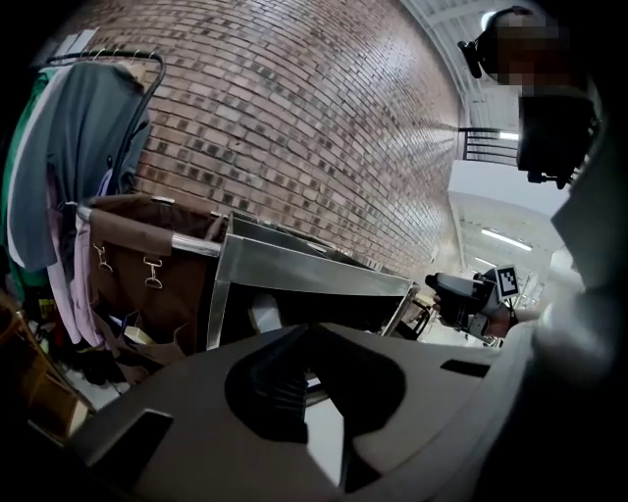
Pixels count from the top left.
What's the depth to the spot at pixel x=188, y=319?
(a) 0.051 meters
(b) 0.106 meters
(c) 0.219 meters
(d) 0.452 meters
c

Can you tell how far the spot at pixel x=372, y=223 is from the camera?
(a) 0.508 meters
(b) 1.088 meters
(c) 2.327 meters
b

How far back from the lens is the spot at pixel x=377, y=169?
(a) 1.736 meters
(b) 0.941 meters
b

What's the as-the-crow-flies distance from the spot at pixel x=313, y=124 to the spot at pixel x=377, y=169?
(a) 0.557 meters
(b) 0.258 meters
a

